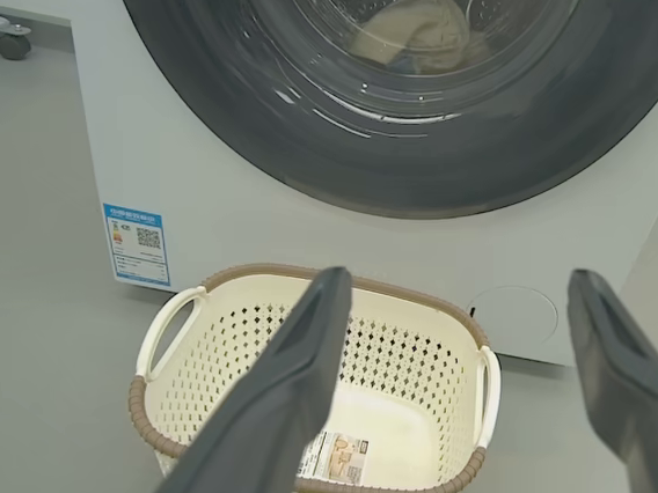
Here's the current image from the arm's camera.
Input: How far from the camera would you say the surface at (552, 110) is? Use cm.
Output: 47.5
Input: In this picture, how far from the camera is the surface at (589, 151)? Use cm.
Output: 47.4
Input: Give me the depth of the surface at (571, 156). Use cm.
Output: 48.1
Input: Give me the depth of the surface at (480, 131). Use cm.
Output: 51.2
